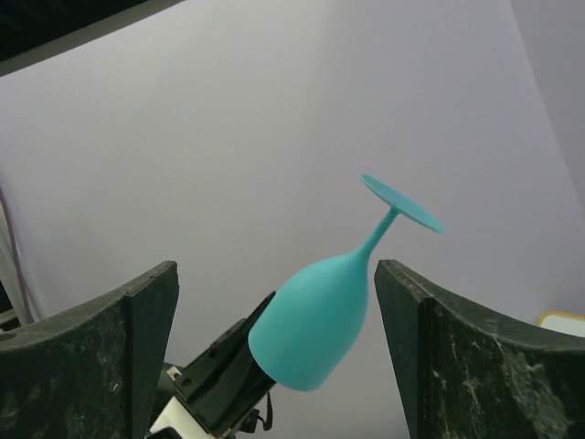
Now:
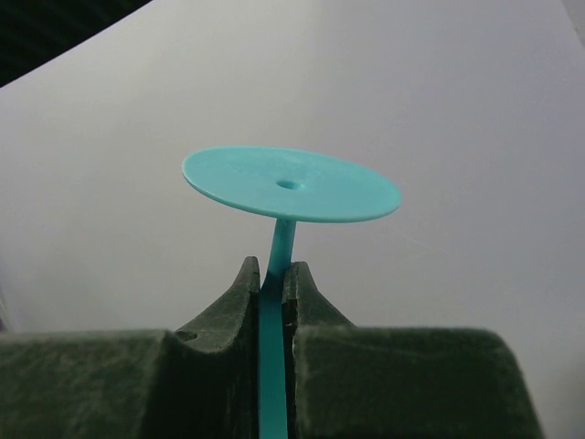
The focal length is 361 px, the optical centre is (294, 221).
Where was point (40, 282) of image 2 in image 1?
[55, 244]
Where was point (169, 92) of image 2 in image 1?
[189, 88]
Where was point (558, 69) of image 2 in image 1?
[511, 107]
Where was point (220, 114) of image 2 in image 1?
[233, 112]
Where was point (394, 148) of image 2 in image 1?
[376, 157]
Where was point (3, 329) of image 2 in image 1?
[16, 284]
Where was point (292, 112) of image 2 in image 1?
[295, 117]
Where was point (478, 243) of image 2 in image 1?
[436, 241]
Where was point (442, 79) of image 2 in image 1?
[421, 104]
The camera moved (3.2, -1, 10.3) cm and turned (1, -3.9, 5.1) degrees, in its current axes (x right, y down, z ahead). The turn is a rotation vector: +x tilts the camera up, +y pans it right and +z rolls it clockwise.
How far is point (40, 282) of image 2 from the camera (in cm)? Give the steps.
Same point in image 1: (55, 244)
Lens distortion: small
Without the rotation = (55, 244) rotated by (-1, 3.9, -5.1) degrees = (92, 269)
Shift in x = 92 - 40 = 52 px
Pixels from centre = 92 - 294 = -202 px
Depth = (focal length * move right - pixels from centre * move ahead) / shift = (361 * 3.2 - (-202) * 10.3) / 52 = (1155.2 - (-2080.6)) / 52 = 3235.8 / 52 = 62.2 cm
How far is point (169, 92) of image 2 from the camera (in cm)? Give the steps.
Same point in image 1: (189, 88)
Lens distortion: small
Without the rotation = (189, 88) rotated by (-1, 3.9, -5.1) degrees = (205, 106)
Shift in x = 205 - 169 = 36 px
Pixels from centre = 205 - 294 = -89 px
Depth = (focal length * move right - pixels from centre * move ahead) / shift = (361 * 3.2 - (-89) * 10.3) / 36 = (1155.2 - (-916.7)) / 36 = 2071.9 / 36 = 57.6 cm
